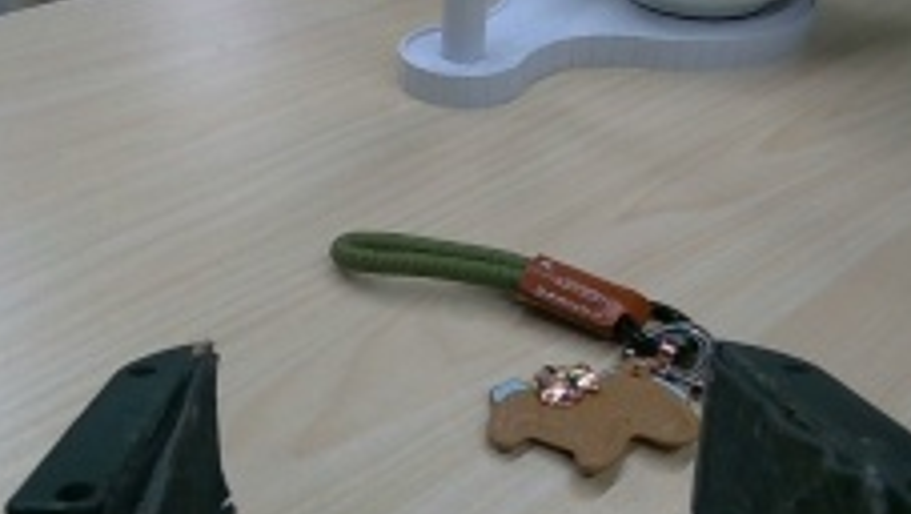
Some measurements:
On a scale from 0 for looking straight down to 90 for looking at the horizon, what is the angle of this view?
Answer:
About 54 deg.
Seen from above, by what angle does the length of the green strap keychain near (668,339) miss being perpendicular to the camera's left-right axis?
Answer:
About 69 deg.
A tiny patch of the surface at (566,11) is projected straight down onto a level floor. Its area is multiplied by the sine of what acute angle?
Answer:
About 90 deg.
